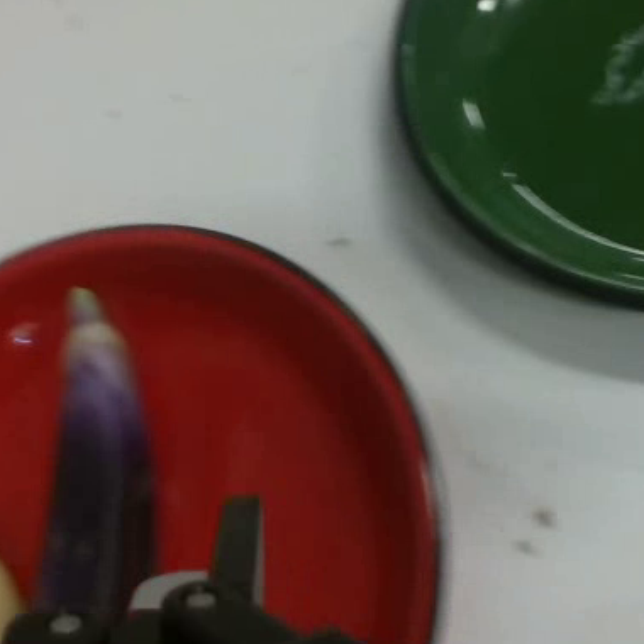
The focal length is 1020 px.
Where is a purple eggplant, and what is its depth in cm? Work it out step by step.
Pixel: (100, 538)
Edge pixels: (58, 450), (150, 460)
Span in pixels = √((150 - 58)² + (460 - 450)²) = 93 px
Actual span ≈ 3.2 cm
Depth = focal length × actual span / span in pixels = 1020 × 3.2 / 93 = 35.1 cm
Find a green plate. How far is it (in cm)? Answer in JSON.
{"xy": [627, 105], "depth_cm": 37.4}
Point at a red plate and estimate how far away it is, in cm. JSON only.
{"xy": [273, 397], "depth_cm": 36.9}
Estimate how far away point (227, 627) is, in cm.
12.3
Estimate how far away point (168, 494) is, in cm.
36.8
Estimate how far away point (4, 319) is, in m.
0.40
